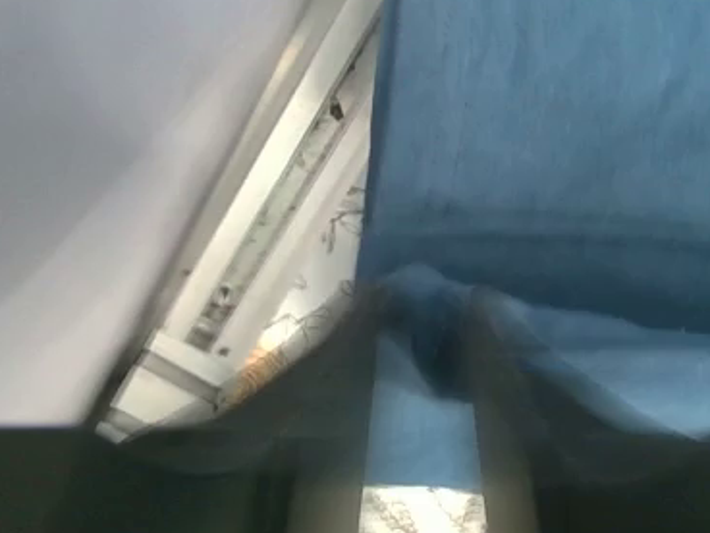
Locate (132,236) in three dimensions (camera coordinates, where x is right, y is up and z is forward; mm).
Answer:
(-71, 10, 249)

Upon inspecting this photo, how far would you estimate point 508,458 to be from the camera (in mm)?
70

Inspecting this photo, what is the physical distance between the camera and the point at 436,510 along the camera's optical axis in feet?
0.870

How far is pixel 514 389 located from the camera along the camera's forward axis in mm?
91

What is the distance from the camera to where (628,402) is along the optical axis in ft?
0.615

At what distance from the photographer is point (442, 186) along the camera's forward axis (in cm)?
17.3

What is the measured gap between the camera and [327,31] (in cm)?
22.3

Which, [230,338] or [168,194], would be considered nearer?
[168,194]

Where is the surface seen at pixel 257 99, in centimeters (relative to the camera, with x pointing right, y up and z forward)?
(-3.0, 5.1, 23.2)

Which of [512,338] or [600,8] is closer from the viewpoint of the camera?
[512,338]

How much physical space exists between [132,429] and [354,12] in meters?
0.173

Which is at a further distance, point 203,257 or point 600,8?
point 203,257

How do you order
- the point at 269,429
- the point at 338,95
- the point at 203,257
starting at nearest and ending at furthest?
the point at 269,429, the point at 338,95, the point at 203,257

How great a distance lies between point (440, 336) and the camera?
16.6cm

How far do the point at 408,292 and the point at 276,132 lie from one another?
9.3cm

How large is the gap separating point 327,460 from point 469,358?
40 mm

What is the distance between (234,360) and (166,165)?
7.3 cm

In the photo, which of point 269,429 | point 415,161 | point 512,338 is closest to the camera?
point 269,429

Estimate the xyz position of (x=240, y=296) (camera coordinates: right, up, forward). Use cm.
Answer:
(-3.8, -1.0, 26.0)

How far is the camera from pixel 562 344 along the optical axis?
0.181 m

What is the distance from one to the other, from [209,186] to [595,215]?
124mm

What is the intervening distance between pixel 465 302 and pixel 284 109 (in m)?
0.123

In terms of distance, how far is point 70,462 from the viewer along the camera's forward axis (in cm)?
3.5
